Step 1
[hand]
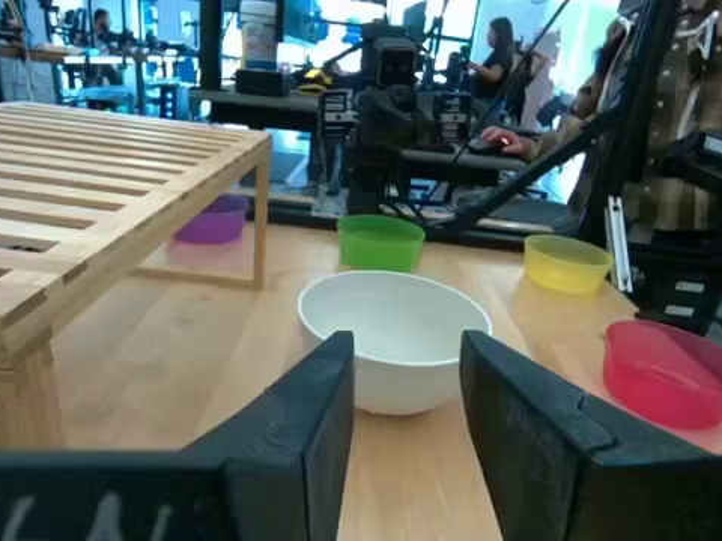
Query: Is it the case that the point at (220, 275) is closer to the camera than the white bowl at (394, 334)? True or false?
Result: false
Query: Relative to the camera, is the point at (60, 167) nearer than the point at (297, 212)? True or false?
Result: true
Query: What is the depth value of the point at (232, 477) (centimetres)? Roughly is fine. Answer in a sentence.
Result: Along the camera's viewing axis, the point at (232, 477) is 4 cm out.
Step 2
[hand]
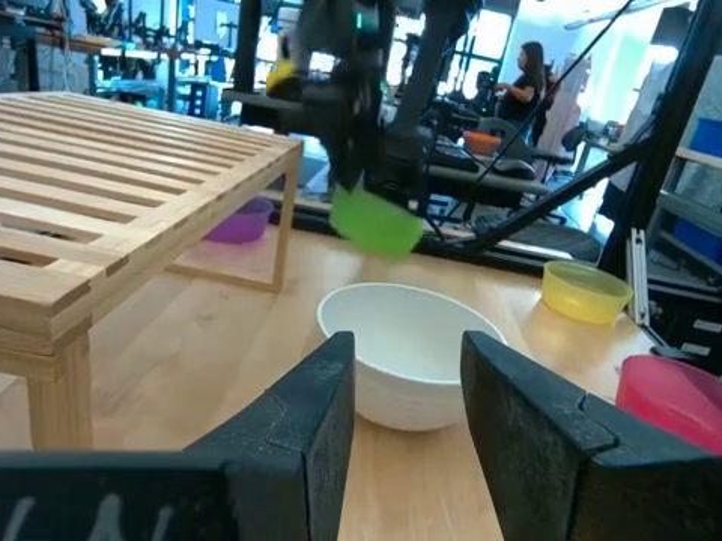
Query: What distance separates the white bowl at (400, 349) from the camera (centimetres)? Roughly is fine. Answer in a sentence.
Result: The white bowl at (400, 349) appears at a camera distance of 42 cm.
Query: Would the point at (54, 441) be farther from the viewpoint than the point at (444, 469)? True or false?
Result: false
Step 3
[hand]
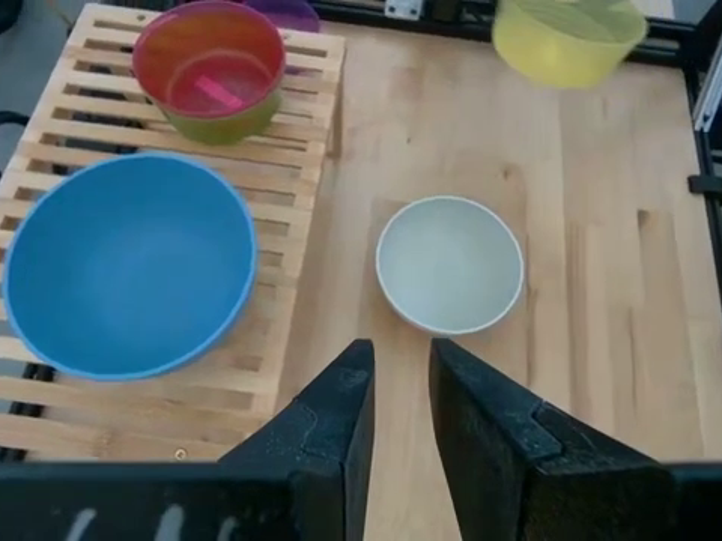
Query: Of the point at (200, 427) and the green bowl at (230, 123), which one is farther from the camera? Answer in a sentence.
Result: Measured from the camera, the farther of the green bowl at (230, 123) and the point at (200, 427) is the green bowl at (230, 123).
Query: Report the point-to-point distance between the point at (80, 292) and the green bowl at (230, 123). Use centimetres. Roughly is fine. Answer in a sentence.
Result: The real-world distance between the point at (80, 292) and the green bowl at (230, 123) is approximately 17 cm.
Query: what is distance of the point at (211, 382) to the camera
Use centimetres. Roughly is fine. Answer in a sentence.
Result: The depth of the point at (211, 382) is 34 cm.
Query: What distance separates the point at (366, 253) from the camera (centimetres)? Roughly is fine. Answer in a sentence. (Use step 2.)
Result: The scene depth at the point at (366, 253) is 71 cm.
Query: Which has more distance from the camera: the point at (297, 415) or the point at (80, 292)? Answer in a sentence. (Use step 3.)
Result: Of the point at (80, 292) and the point at (297, 415), the one farther from the camera is the point at (80, 292).
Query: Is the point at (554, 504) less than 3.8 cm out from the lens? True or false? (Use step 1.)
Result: false
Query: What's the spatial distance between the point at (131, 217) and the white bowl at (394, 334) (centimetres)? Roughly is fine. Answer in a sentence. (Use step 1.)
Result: As the crow flies, the point at (131, 217) to the white bowl at (394, 334) is 25 cm.
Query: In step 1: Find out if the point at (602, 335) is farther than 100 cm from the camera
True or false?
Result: false
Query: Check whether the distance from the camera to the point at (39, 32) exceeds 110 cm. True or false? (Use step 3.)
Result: true
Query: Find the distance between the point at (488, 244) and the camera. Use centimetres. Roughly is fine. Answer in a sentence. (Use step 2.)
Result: From the lens, the point at (488, 244) is about 76 cm away.
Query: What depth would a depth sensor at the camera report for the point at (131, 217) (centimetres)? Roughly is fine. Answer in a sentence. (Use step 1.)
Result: Measured from the camera, the point at (131, 217) is 22 cm away.
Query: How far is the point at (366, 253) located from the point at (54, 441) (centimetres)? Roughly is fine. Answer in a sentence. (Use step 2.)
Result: The estimated distance from the point at (54, 441) to the point at (366, 253) is 57 cm.
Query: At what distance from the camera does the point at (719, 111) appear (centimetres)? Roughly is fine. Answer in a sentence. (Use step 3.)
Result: Measured from the camera, the point at (719, 111) is 76 cm away.
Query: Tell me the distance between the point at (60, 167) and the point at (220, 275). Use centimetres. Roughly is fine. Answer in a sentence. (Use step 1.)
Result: Measured point to point, the point at (60, 167) and the point at (220, 275) are 26 cm apart.
